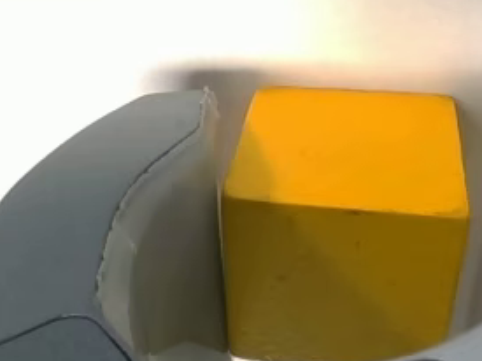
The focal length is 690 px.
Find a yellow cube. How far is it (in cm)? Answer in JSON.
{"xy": [349, 219], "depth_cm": 11.0}
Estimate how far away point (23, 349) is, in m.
0.072
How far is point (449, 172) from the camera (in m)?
0.115
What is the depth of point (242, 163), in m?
0.121
